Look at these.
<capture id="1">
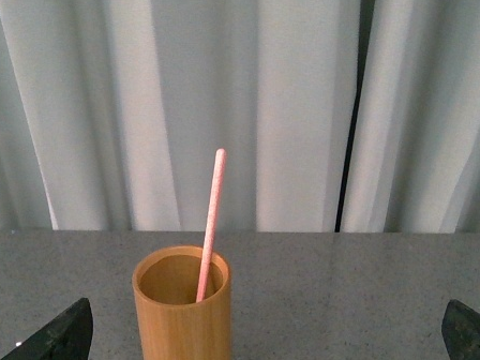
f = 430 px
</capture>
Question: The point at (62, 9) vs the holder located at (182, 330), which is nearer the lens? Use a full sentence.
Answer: Of the two, the point at (62, 9) and the holder located at (182, 330), the one nearest the camera is the holder located at (182, 330).

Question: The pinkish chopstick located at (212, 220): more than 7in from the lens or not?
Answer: Yes

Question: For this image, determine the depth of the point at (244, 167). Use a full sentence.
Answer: The camera sees the point at (244, 167) at a depth of 25in.

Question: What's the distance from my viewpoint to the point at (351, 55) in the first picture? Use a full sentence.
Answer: The point at (351, 55) in the first picture has a depth from the camera of 22in.

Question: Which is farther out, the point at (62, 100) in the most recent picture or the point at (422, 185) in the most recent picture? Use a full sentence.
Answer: Of the point at (62, 100) in the most recent picture and the point at (422, 185) in the most recent picture, the one with the larger depth is the point at (422, 185) in the most recent picture.

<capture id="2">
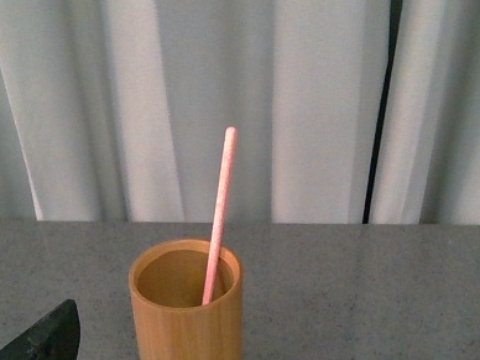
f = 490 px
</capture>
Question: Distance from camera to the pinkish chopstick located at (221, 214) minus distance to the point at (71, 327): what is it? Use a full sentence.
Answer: From the camera, the pinkish chopstick located at (221, 214) is more distant than the point at (71, 327) by 11in.

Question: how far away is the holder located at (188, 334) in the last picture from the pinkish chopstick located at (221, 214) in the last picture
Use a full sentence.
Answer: A straight line from the pinkish chopstick located at (221, 214) in the last picture to the holder located at (188, 334) in the last picture would be 4in long.

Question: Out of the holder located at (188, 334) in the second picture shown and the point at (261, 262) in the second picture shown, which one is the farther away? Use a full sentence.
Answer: Measured from the camera, the farther of the holder located at (188, 334) in the second picture shown and the point at (261, 262) in the second picture shown is the point at (261, 262) in the second picture shown.

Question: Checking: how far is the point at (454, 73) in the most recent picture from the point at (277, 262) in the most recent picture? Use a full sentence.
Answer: As the crow flies, the point at (454, 73) in the most recent picture to the point at (277, 262) in the most recent picture is 12in.

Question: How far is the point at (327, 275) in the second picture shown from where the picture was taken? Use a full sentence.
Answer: Relative to the camera, the point at (327, 275) in the second picture shown sits at a depth of 22in.

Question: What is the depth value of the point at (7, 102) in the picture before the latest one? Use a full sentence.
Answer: The distance between the lens and the point at (7, 102) in the picture before the latest one is 24in.

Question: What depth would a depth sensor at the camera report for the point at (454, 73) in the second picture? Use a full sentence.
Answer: The z-distance from the camera to the point at (454, 73) in the second picture is 23in.

